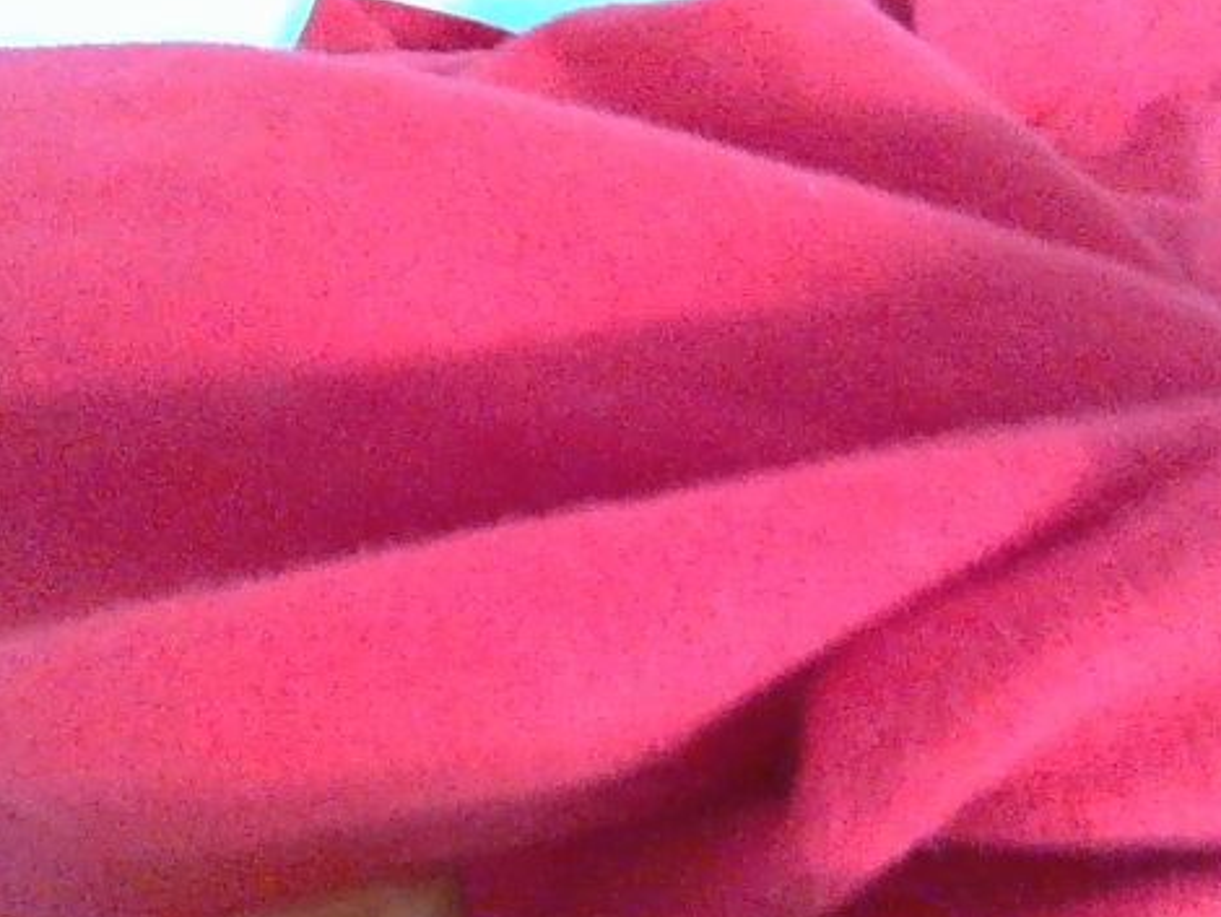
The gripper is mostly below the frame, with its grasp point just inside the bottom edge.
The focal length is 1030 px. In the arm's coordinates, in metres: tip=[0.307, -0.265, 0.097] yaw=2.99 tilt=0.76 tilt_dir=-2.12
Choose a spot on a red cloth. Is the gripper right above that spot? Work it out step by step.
Red cloth: pixel (489, 323)
Spot straight below the gripper: (609, 911)
Gap right in the picture ≈ -0.014 m
Gap up in the picture ≈ 0.056 m
Picture right, in the arm's axes = (cos(yaw), sin(yaw)) = (cos(2.99), sin(2.99)) = (-0.989, 0.151)
Picture up, in the arm's axes = (-sin(yaw), cos(yaw)) = (-0.151, -0.989)
Move = gap right × picture right + gap up × picture up = -0.014 × (-0.989, 0.151) + 0.056 × (-0.151, -0.989) = (0.005, -0.057) m
New position = tip + move = (0.307, -0.265) + (0.005, -0.057) = (0.312, -0.322) m
Distance to move = √(0.005² + (-0.057)²) = 0.057 m
Lined up (within 0.02 m)? 0.057 ≥ 0.02, so no
